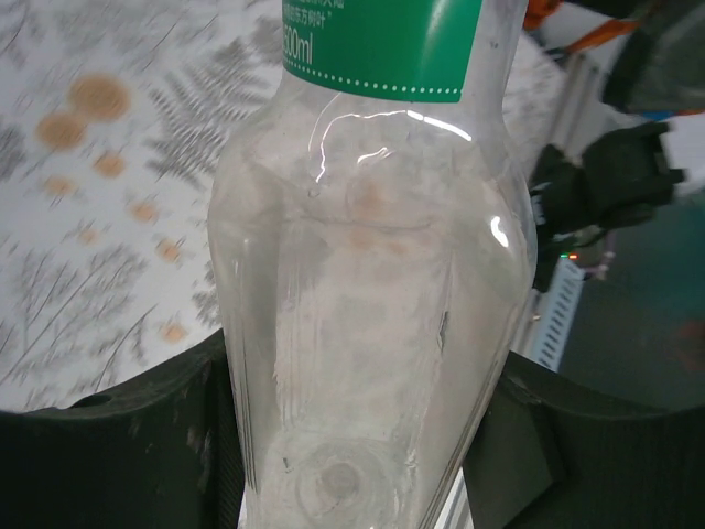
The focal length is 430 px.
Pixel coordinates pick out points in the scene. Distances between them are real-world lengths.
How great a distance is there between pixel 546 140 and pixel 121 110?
0.496m

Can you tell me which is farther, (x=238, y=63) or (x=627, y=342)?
(x=627, y=342)

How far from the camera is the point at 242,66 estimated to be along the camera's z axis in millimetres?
394

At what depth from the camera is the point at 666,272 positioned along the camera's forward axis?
0.616m

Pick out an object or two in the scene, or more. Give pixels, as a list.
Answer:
- clear bottle (364, 277)

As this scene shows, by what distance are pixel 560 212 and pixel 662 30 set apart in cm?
44.9

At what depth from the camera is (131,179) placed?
329mm

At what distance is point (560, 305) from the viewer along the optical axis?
0.498m

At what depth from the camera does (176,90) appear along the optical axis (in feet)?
1.184

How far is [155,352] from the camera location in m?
0.308

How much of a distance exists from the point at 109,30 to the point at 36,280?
0.212 m

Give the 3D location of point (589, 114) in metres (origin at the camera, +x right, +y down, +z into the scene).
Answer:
(0.351, -0.220, 0.622)

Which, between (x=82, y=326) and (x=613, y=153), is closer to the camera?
(x=82, y=326)

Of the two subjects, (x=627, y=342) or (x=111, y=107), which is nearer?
(x=111, y=107)

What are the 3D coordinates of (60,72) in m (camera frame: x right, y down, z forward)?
(-0.219, -0.147, 0.324)

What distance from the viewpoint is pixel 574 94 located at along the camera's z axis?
617mm

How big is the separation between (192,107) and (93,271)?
0.520ft

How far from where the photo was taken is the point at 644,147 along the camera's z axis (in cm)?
38.9
